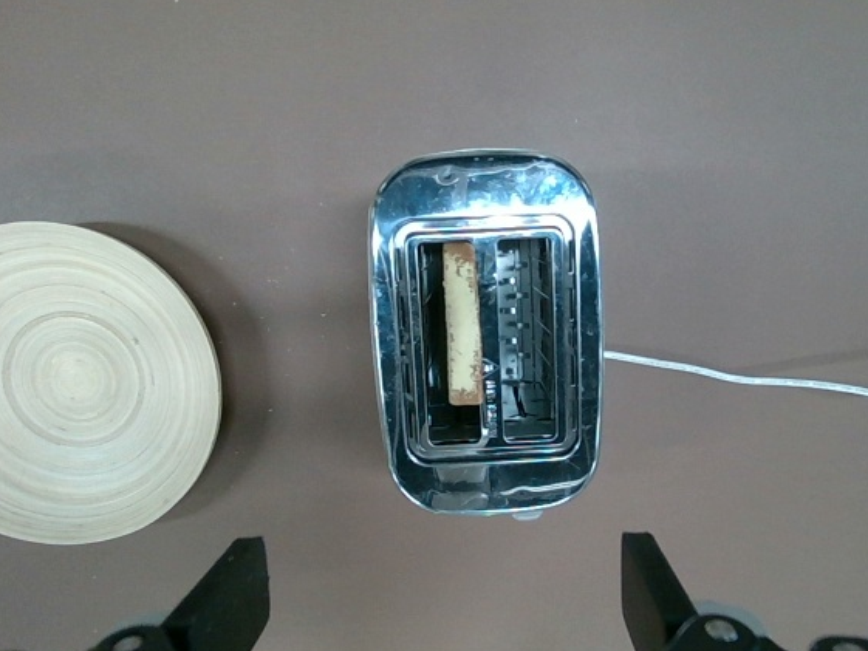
Am I, at my fingertips, closer than 13 cm to the toaster located at (486, 262)? Return a boolean.

False

Tell the distance of the fingers tips to the bread located at (463, 340). Report lengths in centimetres. Reply in plain English.

approx 23.5 cm

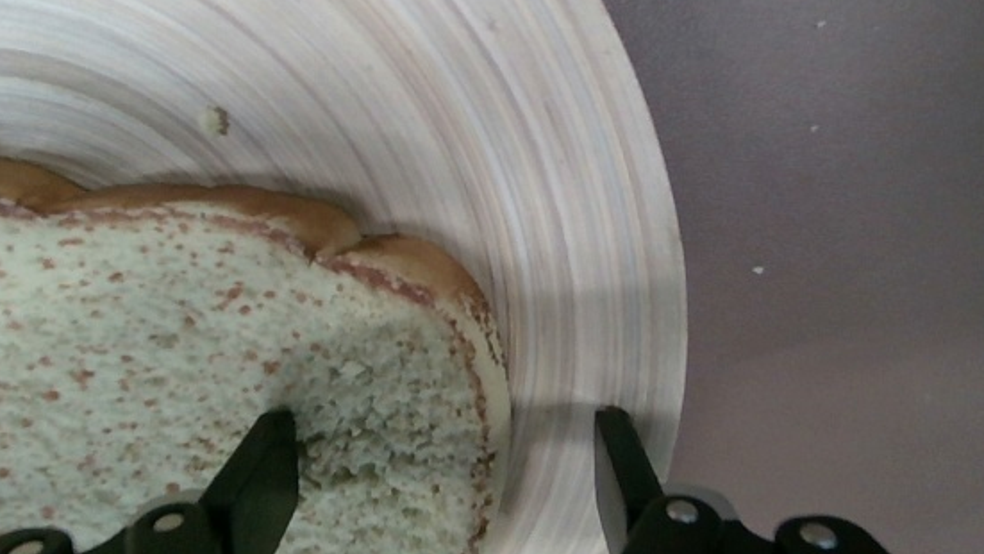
Am I, at my fingertips, closer than 20 cm to the bread located at (129, 327)? Return a boolean.

True

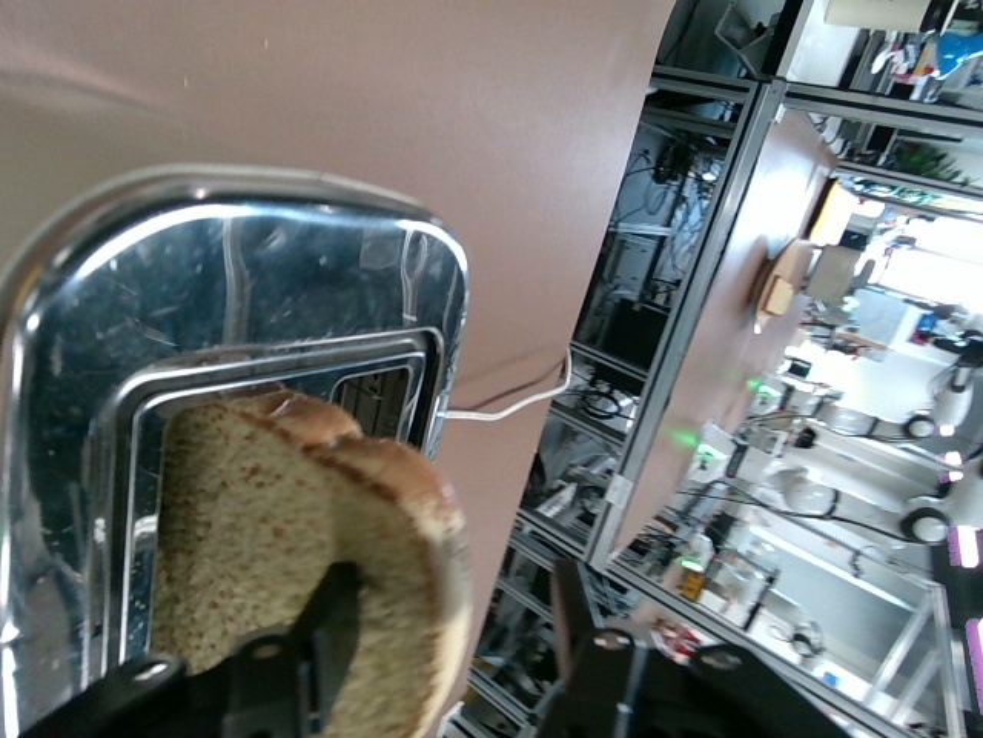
Am I, at my fingertips, closer than 2 cm to the bread located at (294, 571)? Return a boolean.

False

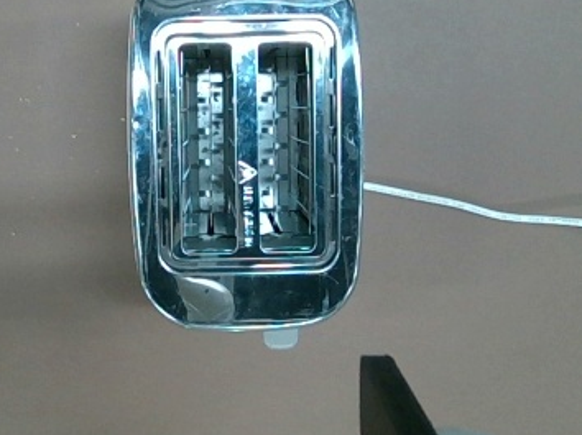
Am I, at my fingertips, closer than 40 cm to the toaster located at (244, 164)? Return a boolean.

True

